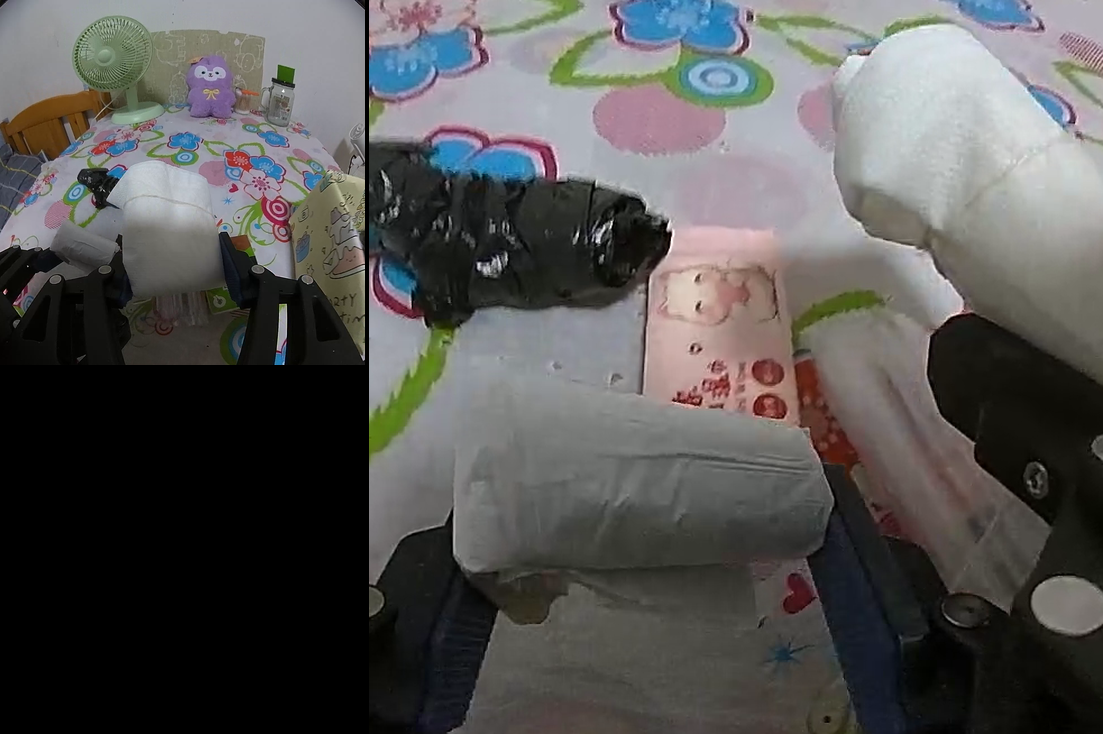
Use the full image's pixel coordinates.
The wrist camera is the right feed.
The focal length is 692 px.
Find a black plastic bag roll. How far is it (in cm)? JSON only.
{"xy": [483, 242], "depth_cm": 19.1}
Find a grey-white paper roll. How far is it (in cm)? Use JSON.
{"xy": [639, 491], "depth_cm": 9.1}
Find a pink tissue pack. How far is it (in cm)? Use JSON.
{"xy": [721, 335], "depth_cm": 18.8}
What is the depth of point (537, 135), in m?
0.26
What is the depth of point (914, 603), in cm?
7.3
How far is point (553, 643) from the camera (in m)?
0.14
